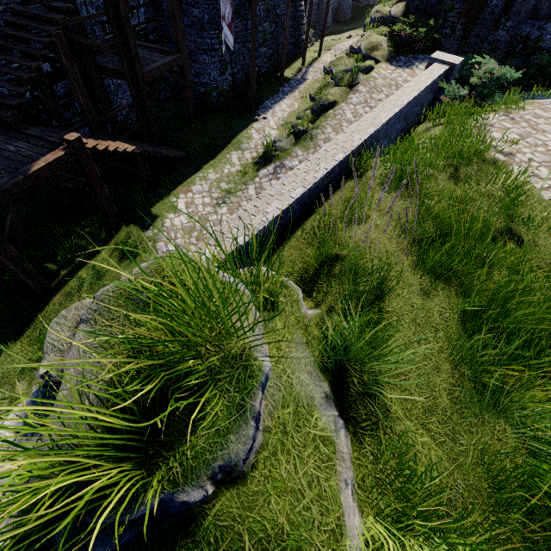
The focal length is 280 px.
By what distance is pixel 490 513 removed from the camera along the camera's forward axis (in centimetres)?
210

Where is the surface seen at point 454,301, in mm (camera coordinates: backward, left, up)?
(-3383, -2194, -322)

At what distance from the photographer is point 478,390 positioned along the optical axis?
8.90 feet

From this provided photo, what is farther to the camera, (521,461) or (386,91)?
(386,91)

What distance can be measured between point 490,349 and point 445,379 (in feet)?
1.69

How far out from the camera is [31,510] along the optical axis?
5.22 feet

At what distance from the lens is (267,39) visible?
18.2 m

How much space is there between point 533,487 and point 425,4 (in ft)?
77.7

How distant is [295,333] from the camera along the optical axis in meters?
2.70

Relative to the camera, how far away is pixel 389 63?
1552cm

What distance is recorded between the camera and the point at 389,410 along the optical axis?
2.51 m

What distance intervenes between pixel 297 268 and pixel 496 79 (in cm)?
895

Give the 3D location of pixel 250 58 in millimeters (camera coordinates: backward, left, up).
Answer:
(-17156, 1582, 13537)

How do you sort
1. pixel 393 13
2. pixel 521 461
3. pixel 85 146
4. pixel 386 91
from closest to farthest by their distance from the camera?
1. pixel 521 461
2. pixel 85 146
3. pixel 386 91
4. pixel 393 13

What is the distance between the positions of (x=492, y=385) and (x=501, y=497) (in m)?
0.87

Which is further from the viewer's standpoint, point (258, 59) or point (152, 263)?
point (258, 59)

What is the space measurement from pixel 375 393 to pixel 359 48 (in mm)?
20613

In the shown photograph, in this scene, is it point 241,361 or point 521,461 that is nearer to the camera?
point 241,361

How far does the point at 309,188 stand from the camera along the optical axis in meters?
4.68

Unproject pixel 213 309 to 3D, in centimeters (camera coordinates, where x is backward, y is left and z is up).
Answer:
(-209, 47, -26)

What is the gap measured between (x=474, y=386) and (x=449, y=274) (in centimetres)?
147

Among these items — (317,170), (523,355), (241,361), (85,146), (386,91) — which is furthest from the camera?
(386,91)

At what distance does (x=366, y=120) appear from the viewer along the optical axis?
6.42 metres
